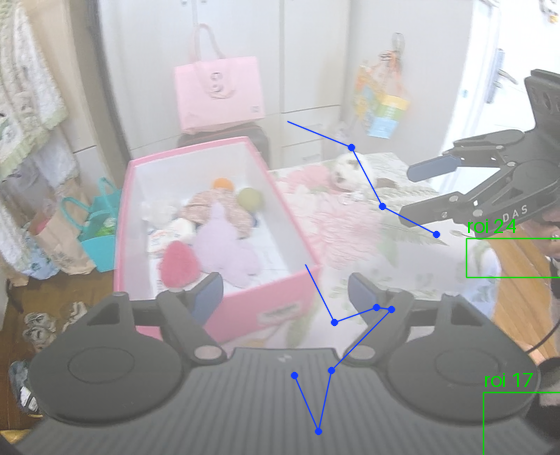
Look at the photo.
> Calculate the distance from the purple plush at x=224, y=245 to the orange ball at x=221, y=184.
13.9 cm.
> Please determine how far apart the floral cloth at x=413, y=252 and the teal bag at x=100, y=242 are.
95.5 cm.
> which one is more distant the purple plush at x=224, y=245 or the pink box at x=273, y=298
The purple plush.
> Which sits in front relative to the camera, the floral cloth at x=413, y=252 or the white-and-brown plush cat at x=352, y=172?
The floral cloth.
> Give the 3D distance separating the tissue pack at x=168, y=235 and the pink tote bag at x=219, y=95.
68.2 cm.
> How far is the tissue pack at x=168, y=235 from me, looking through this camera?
35.9 cm.
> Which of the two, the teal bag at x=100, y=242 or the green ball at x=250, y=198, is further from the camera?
The teal bag.
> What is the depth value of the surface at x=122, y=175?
116.2 cm.
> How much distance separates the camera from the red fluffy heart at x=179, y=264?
32.0 cm.
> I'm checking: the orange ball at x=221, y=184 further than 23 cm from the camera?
Yes.
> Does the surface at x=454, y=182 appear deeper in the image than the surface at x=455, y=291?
Yes.
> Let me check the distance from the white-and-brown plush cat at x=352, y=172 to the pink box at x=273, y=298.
30.3 cm.
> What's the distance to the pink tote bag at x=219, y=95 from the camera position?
85.4 cm.
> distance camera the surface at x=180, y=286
31.6 cm.
